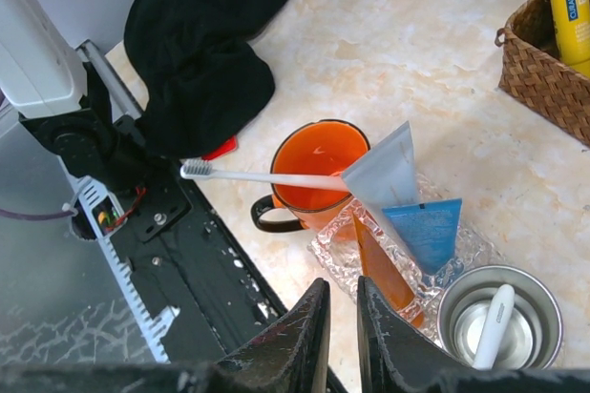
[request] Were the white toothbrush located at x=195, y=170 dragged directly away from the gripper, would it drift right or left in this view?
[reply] Left
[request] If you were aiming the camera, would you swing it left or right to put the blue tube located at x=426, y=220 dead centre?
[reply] Right
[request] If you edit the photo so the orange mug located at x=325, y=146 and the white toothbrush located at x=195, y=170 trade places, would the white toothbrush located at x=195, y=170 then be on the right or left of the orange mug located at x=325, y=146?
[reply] Right
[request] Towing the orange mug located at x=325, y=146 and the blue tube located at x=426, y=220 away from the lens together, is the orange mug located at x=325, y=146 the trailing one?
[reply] No
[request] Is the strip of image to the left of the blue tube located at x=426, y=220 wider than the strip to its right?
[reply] Yes
